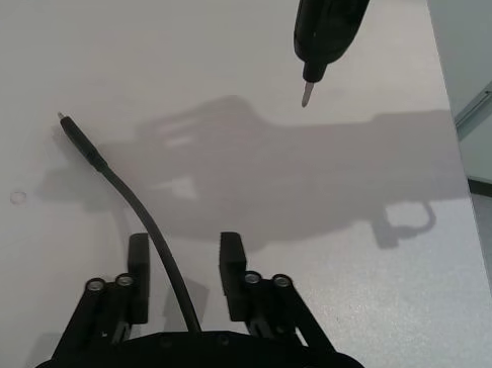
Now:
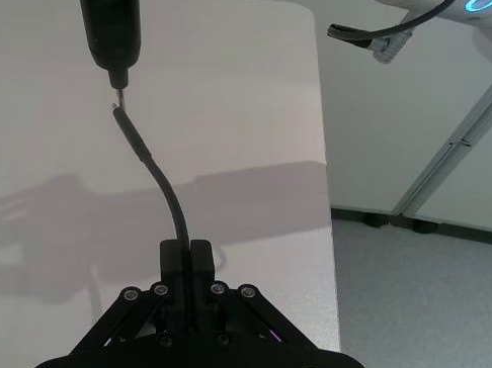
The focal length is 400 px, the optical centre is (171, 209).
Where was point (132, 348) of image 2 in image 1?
on the gripper
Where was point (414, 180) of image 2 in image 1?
hidden
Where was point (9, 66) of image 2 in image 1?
out of view
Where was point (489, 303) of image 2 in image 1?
out of view
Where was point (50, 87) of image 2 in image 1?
out of view
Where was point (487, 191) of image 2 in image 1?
out of view
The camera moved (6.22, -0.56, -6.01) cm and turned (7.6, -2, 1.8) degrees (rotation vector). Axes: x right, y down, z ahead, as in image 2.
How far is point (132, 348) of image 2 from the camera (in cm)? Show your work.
Same point in image 1: it moves with the camera, so can't triangulate
Depth by eye ≈ 11.6 cm
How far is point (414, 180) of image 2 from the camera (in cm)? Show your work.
Same point in image 1: hidden, so can't triangulate
Depth by eye ≈ 111.8 cm
